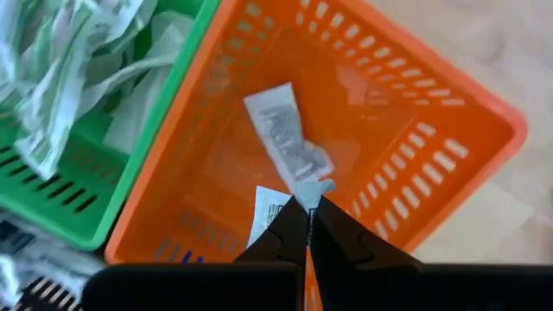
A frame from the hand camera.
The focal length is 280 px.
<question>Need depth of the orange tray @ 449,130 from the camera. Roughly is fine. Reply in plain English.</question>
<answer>I'd say 5 inches.</answer>
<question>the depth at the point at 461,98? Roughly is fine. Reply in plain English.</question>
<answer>Maybe 4 inches.</answer>
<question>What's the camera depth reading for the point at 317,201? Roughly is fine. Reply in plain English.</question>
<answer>Roughly 4 inches from the viewpoint.</answer>
